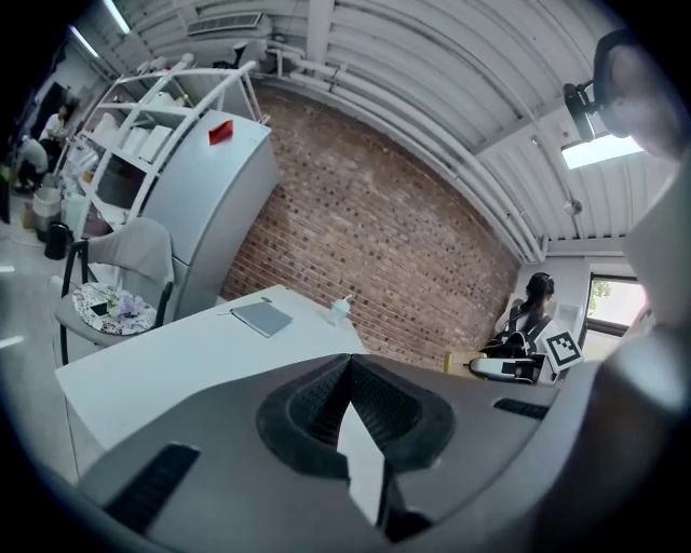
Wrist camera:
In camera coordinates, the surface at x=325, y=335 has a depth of 70.4 cm.
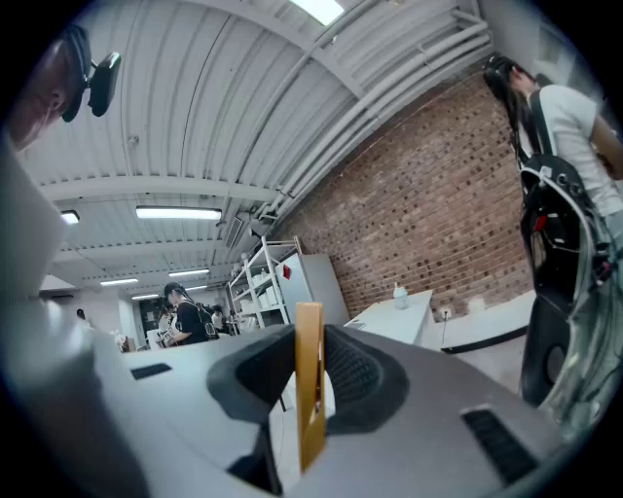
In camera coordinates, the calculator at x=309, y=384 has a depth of 8.5 cm.
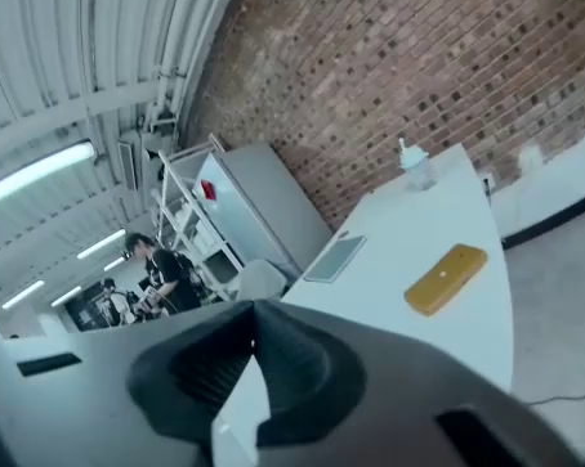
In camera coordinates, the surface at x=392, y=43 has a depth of 71.8 cm.
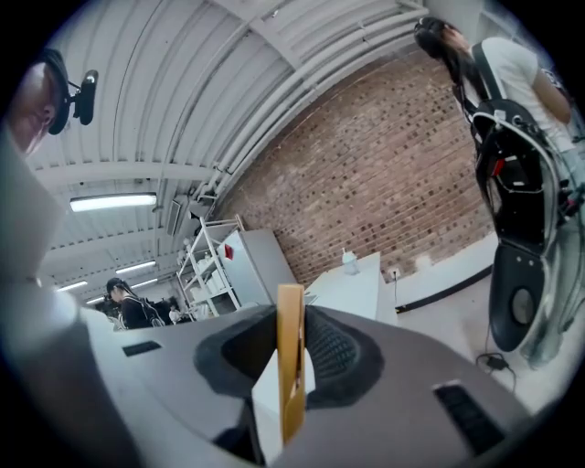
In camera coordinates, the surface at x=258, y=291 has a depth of 132.7 cm.
